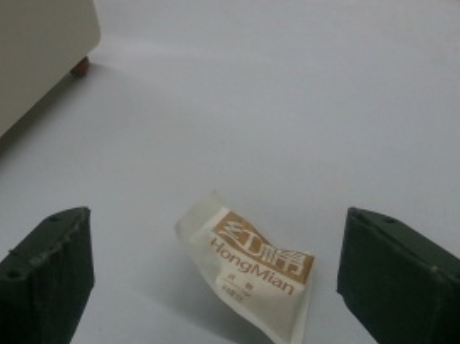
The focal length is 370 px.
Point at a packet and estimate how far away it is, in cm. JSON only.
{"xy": [256, 275], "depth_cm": 14.8}
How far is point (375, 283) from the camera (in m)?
0.085
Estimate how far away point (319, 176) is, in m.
0.194
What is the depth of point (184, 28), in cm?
29.7
